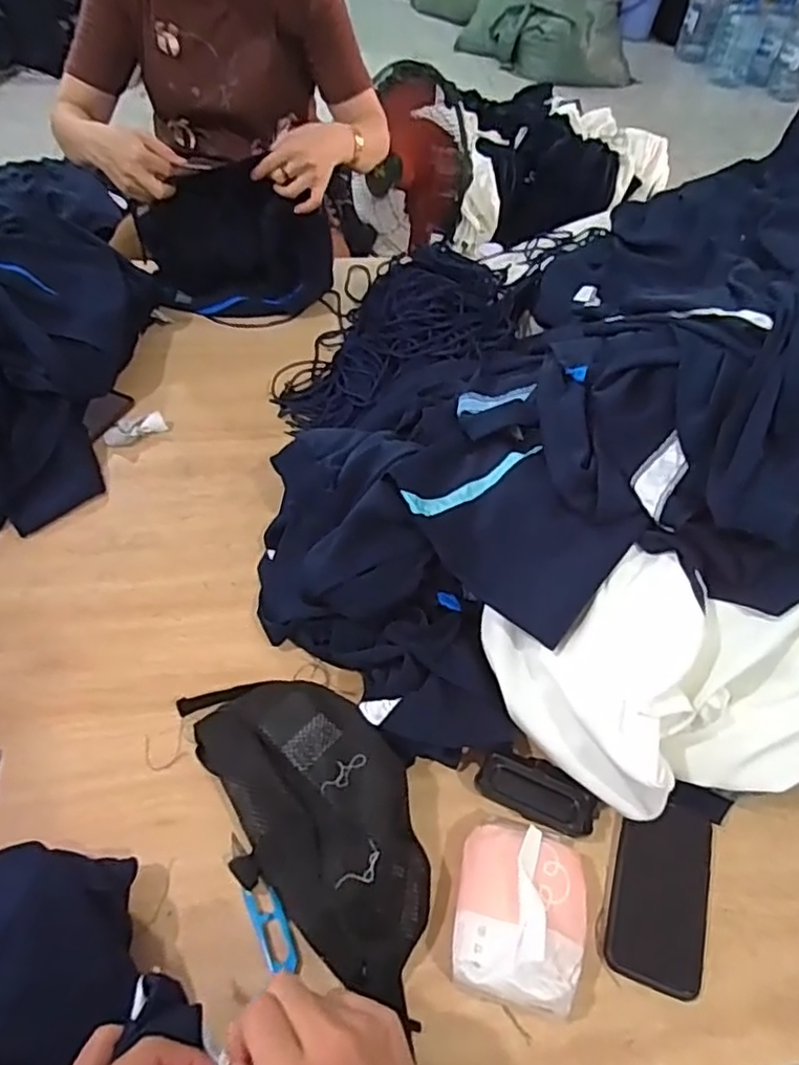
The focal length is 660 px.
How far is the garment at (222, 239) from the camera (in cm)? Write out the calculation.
Edge pixels: (138, 237), (331, 237)
True size across the view ≈ 29.6 cm
Size in pixels = 331 − 138 = 193 px
Distance from the camera = focal length × true size / size in pixels = 660 × 29.6 / 193 = 101.2 cm
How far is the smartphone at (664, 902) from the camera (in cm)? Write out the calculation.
Edge pixels: (672, 804), (655, 991)
True size across the view ≈ 16.2 cm
Size in pixels = √((672 − 655)² + (991 − 804)²) = 188 px
Distance from the camera = focal length × true size / size in pixels = 660 × 16.2 / 188 = 56.9 cm
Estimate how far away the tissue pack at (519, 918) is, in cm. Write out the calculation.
Edge pixels: (519, 826), (520, 1007)
True size across the view ≈ 14.8 cm
Size in pixels = √((520 − 519)² + (1007 − 826)²) = 181 px
Distance from the camera = focal length × true size / size in pixels = 660 × 14.8 / 181 = 54.0 cm
